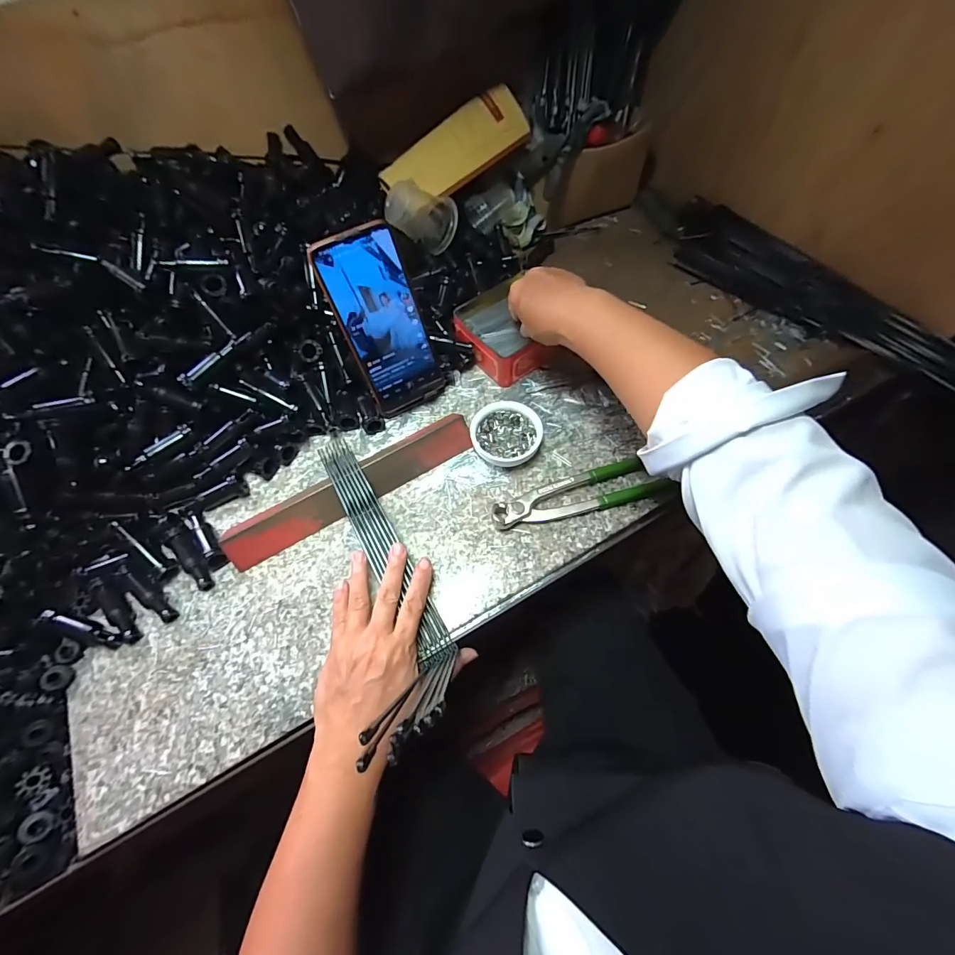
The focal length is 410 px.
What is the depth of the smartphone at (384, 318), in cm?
40.1
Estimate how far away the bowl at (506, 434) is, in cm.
42.9
